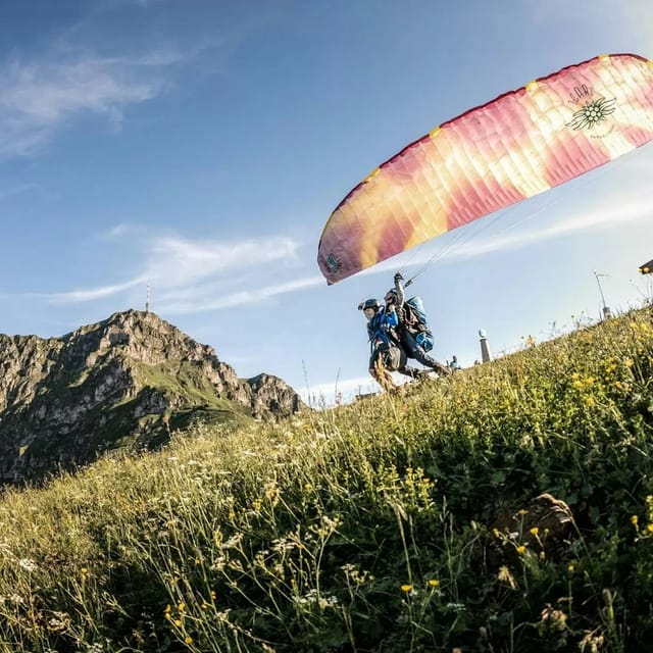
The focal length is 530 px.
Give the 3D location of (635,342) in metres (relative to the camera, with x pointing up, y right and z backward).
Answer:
(-0.17, 3.31, -5.74)

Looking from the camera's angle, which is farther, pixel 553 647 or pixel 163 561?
pixel 163 561

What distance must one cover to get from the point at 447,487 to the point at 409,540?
670 mm

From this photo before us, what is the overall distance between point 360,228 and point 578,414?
7048 mm

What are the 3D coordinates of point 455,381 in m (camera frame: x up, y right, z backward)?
(-0.77, 1.83, -7.59)

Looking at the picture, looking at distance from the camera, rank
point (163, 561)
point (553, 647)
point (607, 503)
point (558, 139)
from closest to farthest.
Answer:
point (553, 647) → point (607, 503) → point (163, 561) → point (558, 139)

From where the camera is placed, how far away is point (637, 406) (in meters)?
4.48

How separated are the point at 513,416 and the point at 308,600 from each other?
2363 mm

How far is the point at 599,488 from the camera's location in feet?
12.4

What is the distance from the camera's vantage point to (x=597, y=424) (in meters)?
4.24

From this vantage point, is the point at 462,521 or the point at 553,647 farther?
the point at 462,521

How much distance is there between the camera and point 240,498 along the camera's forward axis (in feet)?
19.1

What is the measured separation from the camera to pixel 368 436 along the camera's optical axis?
225 inches

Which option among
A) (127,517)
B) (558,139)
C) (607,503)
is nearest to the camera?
(607,503)

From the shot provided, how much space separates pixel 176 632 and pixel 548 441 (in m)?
3.17

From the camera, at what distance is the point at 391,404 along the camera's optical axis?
619 centimetres

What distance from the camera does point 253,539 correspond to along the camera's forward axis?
4785 millimetres

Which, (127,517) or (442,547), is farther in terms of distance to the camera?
(127,517)

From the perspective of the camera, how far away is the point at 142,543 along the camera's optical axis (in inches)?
219

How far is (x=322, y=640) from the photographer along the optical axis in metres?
3.33

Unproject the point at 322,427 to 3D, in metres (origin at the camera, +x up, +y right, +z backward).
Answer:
(-1.13, -0.04, -6.01)

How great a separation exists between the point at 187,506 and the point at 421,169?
7713 mm

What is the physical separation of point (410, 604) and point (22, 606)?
4.22m
